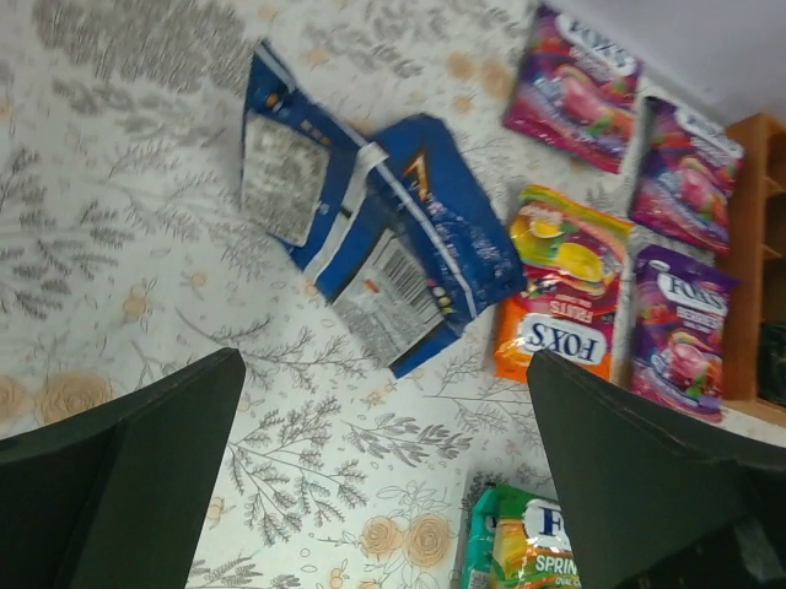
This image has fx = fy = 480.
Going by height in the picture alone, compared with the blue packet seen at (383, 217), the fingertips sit lower.
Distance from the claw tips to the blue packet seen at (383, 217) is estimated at 5.1 in.
